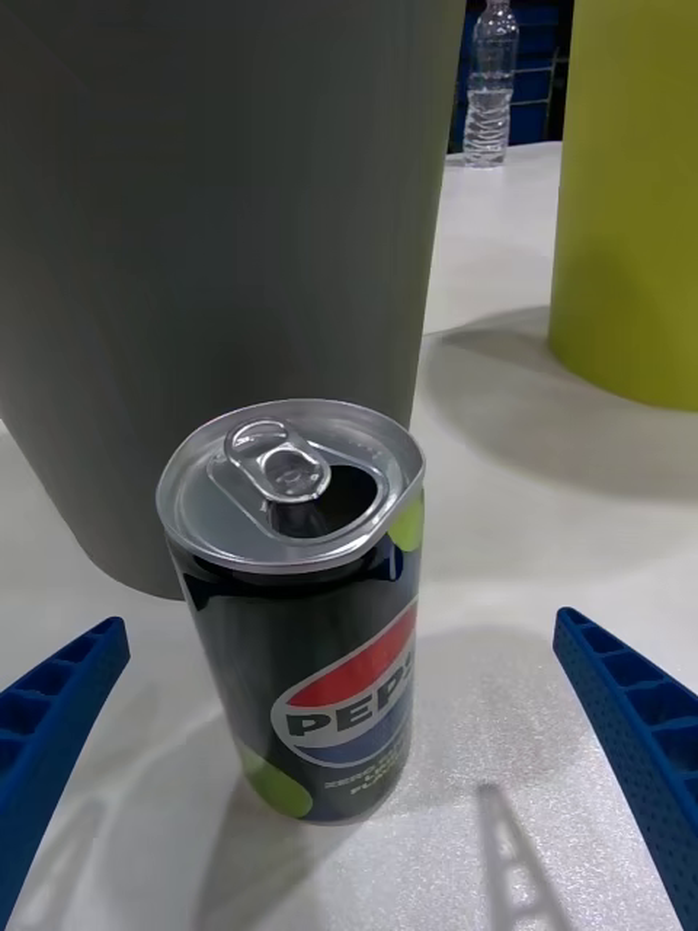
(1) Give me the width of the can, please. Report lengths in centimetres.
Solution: 4.7 centimetres
